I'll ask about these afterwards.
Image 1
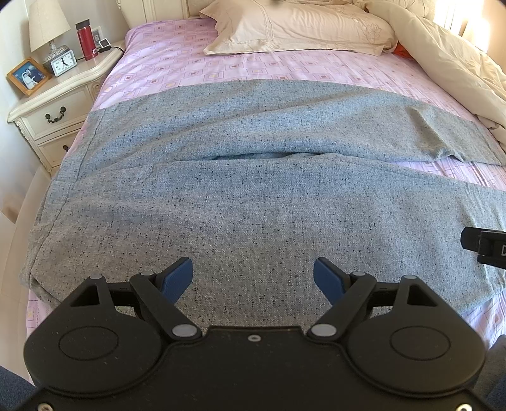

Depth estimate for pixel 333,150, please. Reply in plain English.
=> The camera's distance to pixel 333,150 comes out to 9.7 inches.
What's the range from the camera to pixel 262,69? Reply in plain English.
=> The camera sees pixel 262,69 at a depth of 16.0 inches.
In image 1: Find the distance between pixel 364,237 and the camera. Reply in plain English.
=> From where the picture was taken, pixel 364,237 is about 7.8 inches away.
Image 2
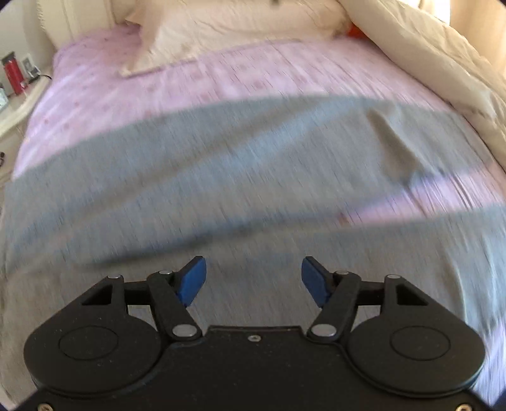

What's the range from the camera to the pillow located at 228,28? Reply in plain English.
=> Along the camera's viewing axis, the pillow located at 228,28 is 16.8 inches out.
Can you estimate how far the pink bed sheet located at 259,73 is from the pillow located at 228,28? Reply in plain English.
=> The real-world distance between the pillow located at 228,28 and the pink bed sheet located at 259,73 is approximately 8.1 inches.
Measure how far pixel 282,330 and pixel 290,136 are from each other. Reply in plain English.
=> The segment joining pixel 282,330 and pixel 290,136 has a length of 8.8 inches.
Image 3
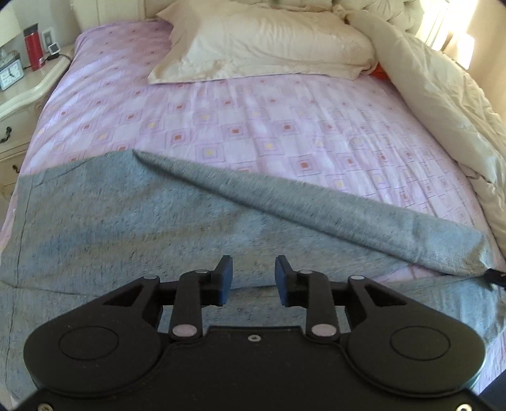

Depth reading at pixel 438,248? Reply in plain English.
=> In this image, the depth of pixel 438,248 is roughly 10.7 inches.
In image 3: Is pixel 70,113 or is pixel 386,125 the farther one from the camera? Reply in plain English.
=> Out of pixel 70,113 and pixel 386,125, the one further from the camera is pixel 386,125.
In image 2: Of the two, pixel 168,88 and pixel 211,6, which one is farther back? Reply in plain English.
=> Out of pixel 168,88 and pixel 211,6, the one further from the camera is pixel 211,6.
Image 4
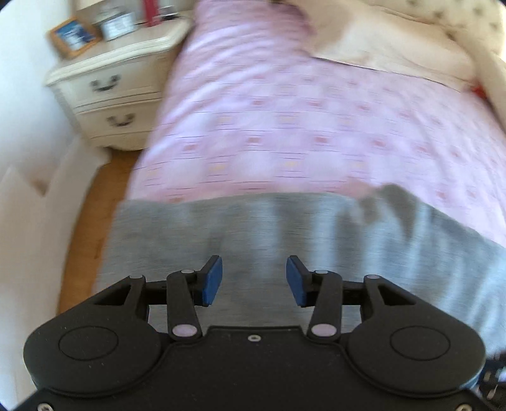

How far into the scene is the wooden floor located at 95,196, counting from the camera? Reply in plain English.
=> The camera sees the wooden floor located at 95,196 at a depth of 32.3 inches.
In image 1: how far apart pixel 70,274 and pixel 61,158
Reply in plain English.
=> Pixel 70,274 and pixel 61,158 are 36.2 inches apart.
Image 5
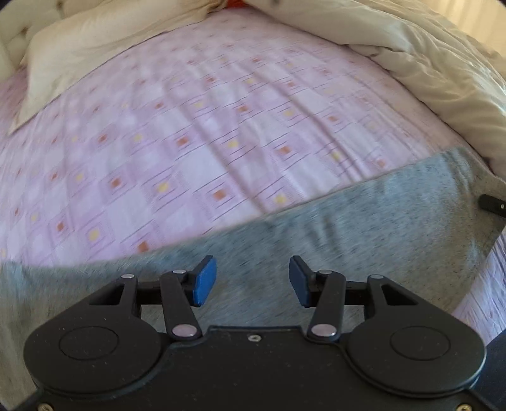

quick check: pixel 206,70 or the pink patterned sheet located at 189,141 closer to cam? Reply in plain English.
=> Of pixel 206,70 and the pink patterned sheet located at 189,141, the shallower in depth is the pink patterned sheet located at 189,141.
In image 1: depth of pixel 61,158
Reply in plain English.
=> Relative to the camera, pixel 61,158 sits at a depth of 29.1 inches.
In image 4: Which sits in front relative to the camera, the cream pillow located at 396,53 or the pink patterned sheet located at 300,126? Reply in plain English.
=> Checking the cream pillow located at 396,53 against the pink patterned sheet located at 300,126, the one with less depth is the pink patterned sheet.
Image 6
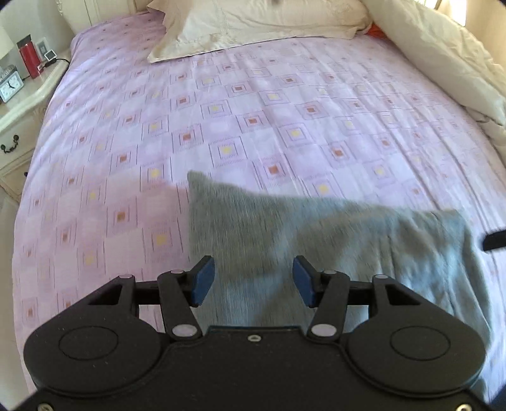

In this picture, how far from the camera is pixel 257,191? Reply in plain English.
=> By my estimate, pixel 257,191 is 9.1 inches from the camera.
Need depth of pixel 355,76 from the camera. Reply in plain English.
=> Relative to the camera, pixel 355,76 sits at a depth of 14.3 inches.
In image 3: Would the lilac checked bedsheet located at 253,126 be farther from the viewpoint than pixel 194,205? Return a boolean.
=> True
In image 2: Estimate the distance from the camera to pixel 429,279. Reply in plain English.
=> In camera coordinates, pixel 429,279 has a depth of 6.8 inches.
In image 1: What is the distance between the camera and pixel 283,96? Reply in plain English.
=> The camera is separated from pixel 283,96 by 12.6 inches.
